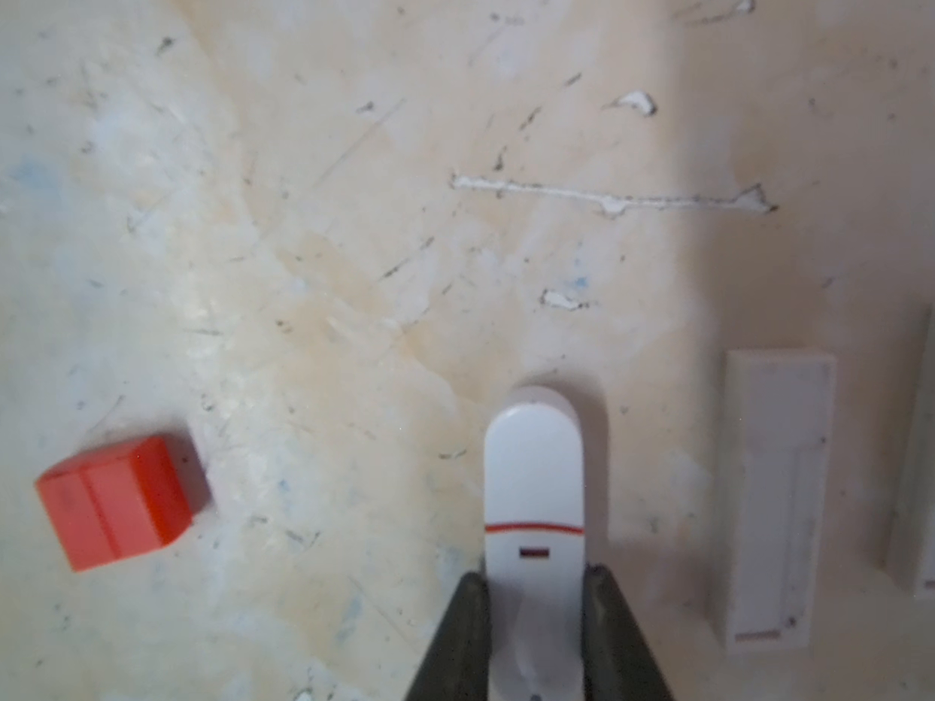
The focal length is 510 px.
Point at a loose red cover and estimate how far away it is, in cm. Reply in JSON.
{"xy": [121, 500], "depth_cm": 8.2}
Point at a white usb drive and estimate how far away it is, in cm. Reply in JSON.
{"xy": [535, 484], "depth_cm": 8.6}
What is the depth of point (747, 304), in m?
0.095
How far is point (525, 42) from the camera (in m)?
0.083
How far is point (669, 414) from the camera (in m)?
0.097
